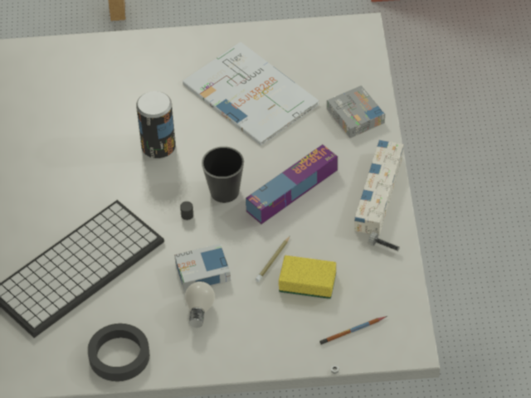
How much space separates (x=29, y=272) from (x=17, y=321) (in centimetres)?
10.0

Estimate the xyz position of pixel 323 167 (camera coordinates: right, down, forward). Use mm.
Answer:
(106, -58, 3166)

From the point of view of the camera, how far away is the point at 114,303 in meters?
3.03

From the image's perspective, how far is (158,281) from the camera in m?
3.06

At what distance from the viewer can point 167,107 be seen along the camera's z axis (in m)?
3.16

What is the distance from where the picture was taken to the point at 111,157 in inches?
127.87

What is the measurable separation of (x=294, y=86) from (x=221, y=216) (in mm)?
344

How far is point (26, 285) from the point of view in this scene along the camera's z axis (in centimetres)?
303.7

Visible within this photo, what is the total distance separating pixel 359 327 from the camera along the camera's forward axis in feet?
9.75

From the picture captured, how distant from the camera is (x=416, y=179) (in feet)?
13.15

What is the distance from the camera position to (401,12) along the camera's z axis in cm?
436.7

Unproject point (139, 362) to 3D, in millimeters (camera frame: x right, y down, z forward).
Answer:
(-212, 276, 2917)

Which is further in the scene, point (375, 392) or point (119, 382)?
point (375, 392)

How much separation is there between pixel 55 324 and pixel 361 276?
542 mm

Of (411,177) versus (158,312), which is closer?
(158,312)

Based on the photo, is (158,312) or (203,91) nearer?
(158,312)

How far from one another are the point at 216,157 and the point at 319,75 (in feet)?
1.08
